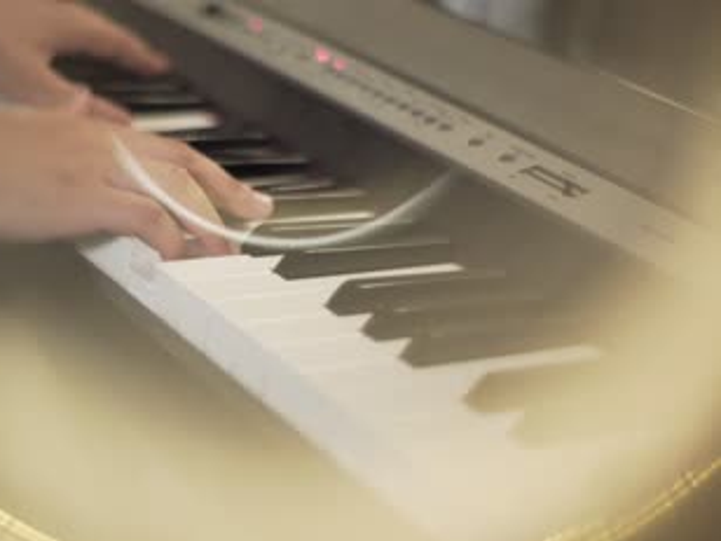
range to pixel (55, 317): 1162 mm
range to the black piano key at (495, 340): 944 mm
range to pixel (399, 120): 1082 mm
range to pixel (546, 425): 888 mm
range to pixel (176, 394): 1071 mm
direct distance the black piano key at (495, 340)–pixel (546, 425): 69 mm
